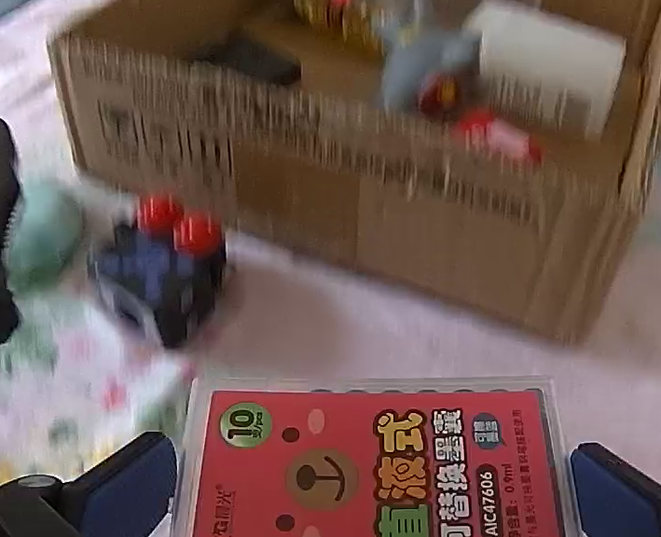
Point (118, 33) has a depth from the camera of 31.1 cm.
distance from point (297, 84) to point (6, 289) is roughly 23.2 cm
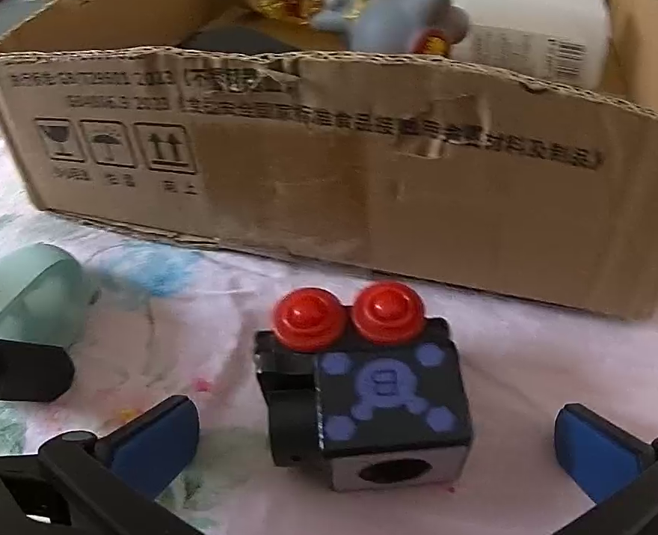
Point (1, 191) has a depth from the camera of 23.6 cm.
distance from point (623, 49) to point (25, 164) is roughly 29.0 cm
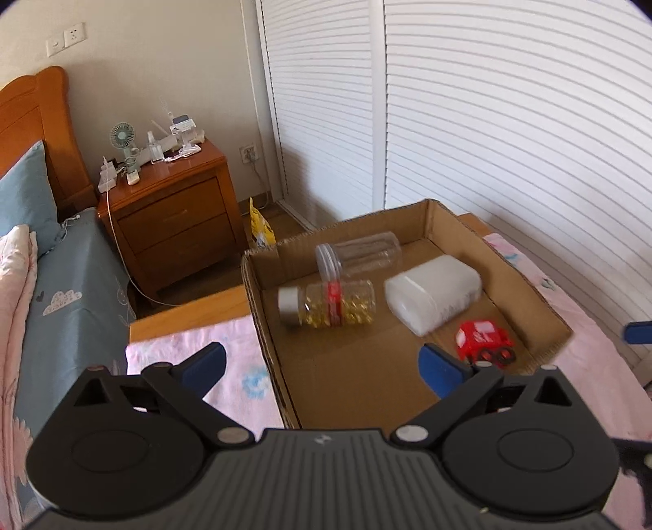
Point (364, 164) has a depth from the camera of 84.3 cm.
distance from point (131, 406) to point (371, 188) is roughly 87.1 cm
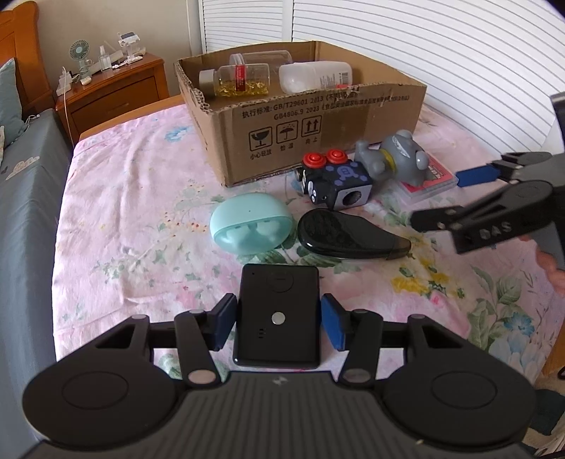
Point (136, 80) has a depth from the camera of 78.0 cm.
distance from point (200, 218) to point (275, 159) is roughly 8.2 cm
